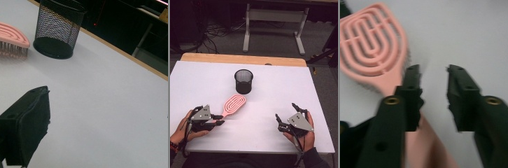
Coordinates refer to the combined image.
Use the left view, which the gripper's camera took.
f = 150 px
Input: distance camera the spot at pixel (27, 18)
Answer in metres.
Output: 0.420 metres
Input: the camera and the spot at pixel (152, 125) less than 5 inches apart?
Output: No
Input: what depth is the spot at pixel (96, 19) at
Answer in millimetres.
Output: 2024 millimetres
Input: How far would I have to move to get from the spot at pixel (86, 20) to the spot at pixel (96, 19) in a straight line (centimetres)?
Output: 19.6 centimetres
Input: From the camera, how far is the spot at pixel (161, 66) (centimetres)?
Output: 160.3 centimetres
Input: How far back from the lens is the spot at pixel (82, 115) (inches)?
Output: 8.2 inches
